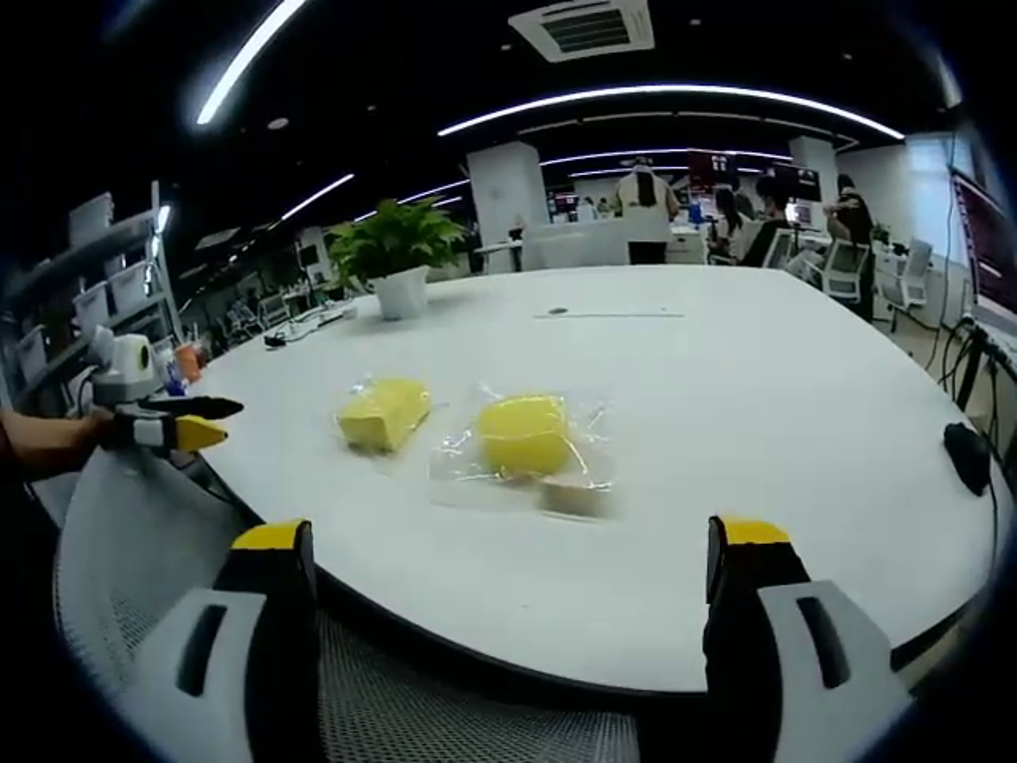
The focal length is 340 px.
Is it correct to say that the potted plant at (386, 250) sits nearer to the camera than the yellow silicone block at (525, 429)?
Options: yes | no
no
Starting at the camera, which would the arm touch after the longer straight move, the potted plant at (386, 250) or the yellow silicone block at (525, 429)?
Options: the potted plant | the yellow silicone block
the potted plant
